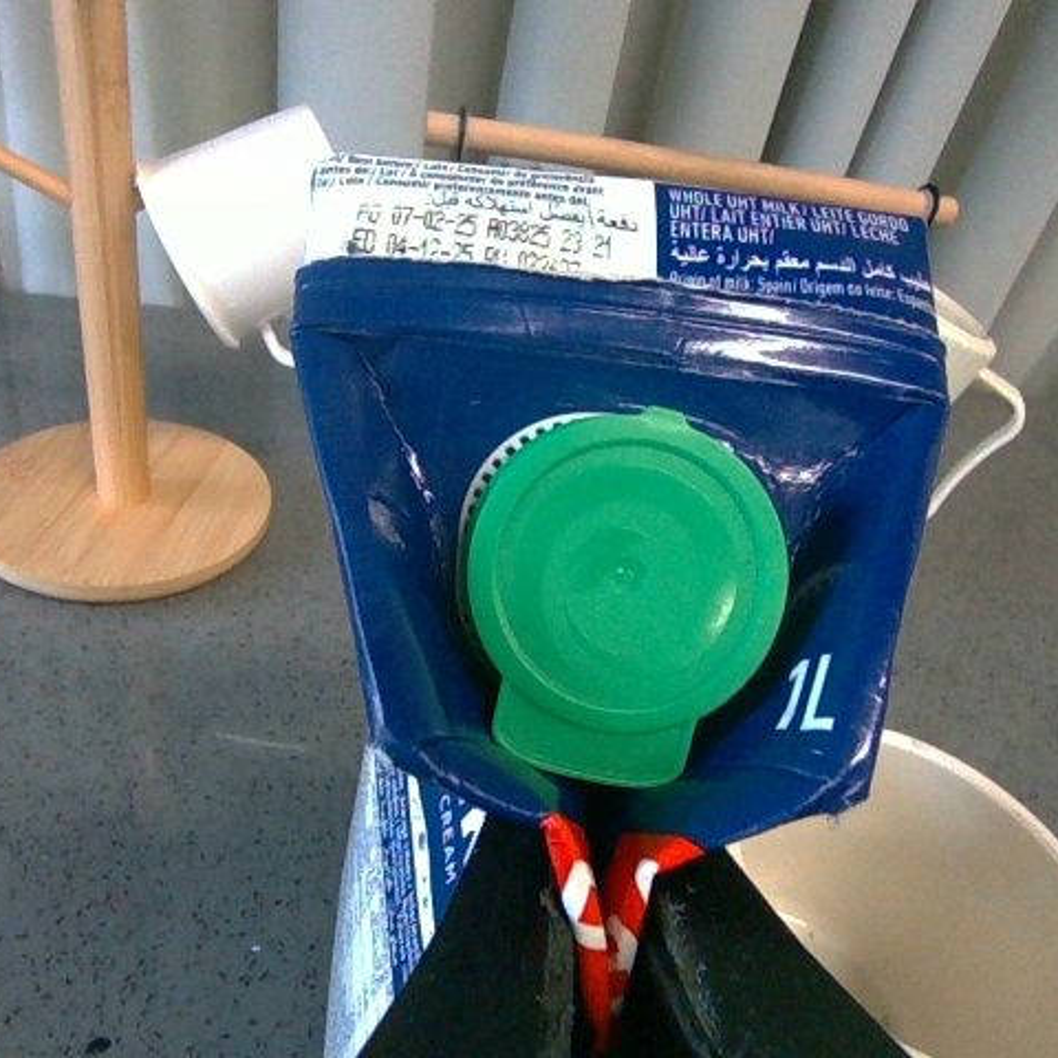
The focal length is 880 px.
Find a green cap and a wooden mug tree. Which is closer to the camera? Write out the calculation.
Green cap: pixel (624, 585), depth ≈ 7.7 cm
Wooden mug tree: pixel (109, 441), depth ≈ 36.2 cm
Comparison: 7.7 < 36.2
Answer: green cap
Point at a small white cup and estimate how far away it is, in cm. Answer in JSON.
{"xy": [225, 210], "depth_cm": 30.0}
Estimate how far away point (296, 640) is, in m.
0.35
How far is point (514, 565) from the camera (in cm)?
7.7
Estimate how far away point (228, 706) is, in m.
0.32
